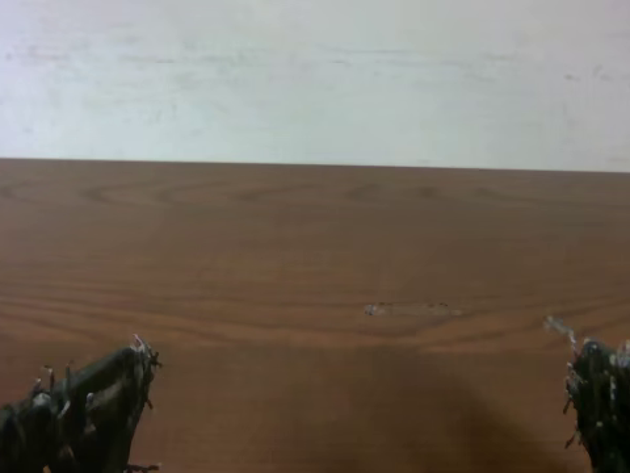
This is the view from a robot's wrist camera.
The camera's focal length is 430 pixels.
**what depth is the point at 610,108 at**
0.525 m

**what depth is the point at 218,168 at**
0.602 m

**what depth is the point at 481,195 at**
0.514 m

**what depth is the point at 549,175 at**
0.557 m

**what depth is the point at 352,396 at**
0.281 m

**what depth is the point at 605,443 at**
0.077 m

